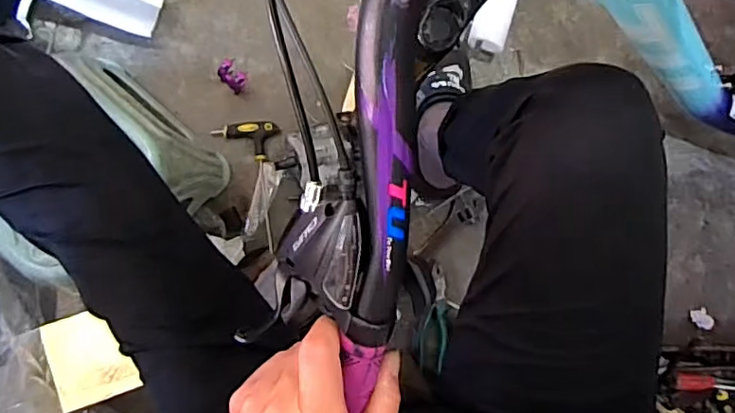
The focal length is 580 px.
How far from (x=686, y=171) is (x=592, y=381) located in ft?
2.244

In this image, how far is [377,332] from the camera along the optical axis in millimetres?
340

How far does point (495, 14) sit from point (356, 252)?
2.386ft

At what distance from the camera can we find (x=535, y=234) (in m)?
0.456

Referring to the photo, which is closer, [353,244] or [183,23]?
[353,244]

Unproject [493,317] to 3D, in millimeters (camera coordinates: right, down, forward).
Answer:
(111, 98, 513)

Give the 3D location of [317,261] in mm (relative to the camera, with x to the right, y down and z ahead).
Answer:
(-28, 31, 325)

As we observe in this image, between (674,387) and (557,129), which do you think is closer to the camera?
(557,129)

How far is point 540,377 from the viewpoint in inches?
19.28

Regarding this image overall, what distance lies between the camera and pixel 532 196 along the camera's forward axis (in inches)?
17.80

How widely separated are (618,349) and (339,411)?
253 millimetres

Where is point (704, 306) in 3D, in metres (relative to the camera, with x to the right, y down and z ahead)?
(0.589, 0.175, 1.018)

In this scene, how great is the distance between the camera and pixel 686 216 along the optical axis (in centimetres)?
101.5

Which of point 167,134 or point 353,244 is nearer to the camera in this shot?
point 353,244

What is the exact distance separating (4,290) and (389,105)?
793mm

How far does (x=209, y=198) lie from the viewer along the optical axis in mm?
882

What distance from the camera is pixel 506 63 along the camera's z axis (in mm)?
978

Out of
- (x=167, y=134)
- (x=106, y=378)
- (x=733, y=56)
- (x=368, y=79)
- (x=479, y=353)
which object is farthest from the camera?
(x=733, y=56)

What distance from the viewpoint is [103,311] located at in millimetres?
584

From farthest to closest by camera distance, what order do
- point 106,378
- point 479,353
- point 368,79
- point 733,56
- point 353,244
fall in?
point 733,56 > point 106,378 > point 479,353 > point 353,244 > point 368,79

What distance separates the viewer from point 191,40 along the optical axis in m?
0.916

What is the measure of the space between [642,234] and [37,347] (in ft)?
2.598

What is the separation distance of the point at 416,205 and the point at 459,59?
239 mm
